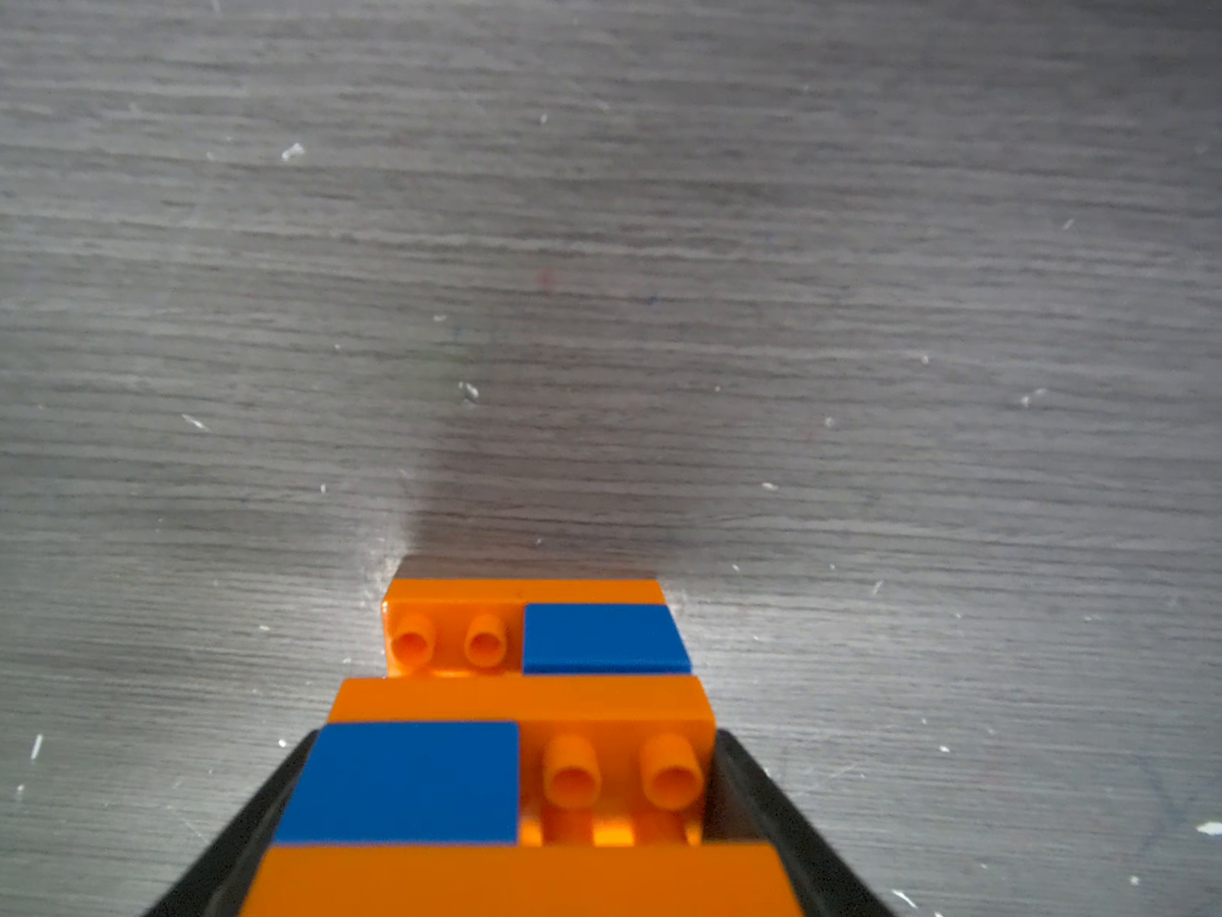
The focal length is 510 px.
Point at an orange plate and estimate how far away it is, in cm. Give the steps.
Position in the image: (710, 880)
Edges: (254, 879), (787, 879)
Apparent size = 787 - 254 = 533 px
True size ~ 5.9 cm
Depth = focal length * true size / apparent size = 510 * 5.9 / 533 = 5.6 cm
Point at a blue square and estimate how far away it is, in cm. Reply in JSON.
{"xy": [395, 781], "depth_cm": 6.8}
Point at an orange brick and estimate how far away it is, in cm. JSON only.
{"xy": [613, 733], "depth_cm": 7.7}
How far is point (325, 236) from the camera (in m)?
0.102
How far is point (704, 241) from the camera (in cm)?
9.9
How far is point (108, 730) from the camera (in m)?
0.139
